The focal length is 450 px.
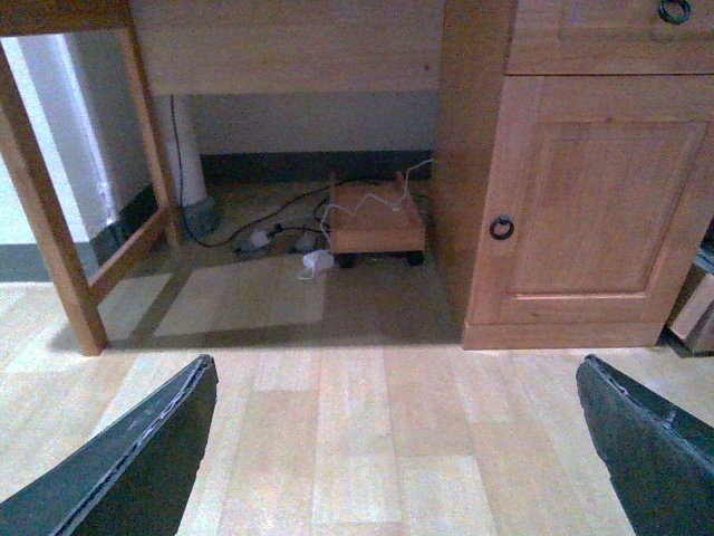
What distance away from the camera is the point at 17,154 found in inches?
27.78

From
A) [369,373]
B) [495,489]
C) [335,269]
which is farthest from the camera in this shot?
[335,269]

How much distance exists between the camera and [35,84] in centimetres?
92.3

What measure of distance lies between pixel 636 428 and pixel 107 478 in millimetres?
90

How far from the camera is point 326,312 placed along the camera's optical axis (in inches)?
42.28

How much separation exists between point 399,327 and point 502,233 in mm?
331

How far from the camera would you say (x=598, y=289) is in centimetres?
85.9

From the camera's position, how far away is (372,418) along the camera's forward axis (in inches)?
30.97

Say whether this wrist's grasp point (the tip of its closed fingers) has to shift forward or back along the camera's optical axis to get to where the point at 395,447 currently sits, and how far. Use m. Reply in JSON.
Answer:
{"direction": "forward", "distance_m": 0.631}

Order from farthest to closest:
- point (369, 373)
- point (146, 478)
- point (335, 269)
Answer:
point (335, 269) > point (369, 373) > point (146, 478)

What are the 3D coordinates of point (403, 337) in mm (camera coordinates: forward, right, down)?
(983, 101, 142)

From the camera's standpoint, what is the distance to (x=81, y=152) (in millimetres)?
1070

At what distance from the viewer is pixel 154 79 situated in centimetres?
111.1

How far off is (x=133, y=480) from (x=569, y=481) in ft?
2.484

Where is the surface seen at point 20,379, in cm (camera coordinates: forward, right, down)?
(87.0, -66.6, 20.9)

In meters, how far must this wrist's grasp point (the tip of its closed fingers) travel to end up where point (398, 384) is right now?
0.784

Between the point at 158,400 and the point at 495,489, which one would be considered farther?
the point at 495,489

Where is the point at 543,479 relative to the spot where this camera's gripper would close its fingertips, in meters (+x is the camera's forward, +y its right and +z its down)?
(0.576, 0.278, 0.294)

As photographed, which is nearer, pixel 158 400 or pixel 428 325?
pixel 158 400

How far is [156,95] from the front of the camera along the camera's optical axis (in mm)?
1133

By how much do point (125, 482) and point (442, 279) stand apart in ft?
3.546

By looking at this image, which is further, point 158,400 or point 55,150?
point 55,150

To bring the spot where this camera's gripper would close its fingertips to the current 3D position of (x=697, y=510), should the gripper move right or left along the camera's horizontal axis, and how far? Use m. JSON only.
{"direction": "right", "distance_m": 0.046}

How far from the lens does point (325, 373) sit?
2.915 feet

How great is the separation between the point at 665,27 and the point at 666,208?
11.60 inches

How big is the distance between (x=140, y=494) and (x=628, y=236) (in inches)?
35.66

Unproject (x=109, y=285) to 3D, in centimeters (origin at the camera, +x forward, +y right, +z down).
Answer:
(99.9, -56.0, 2.7)
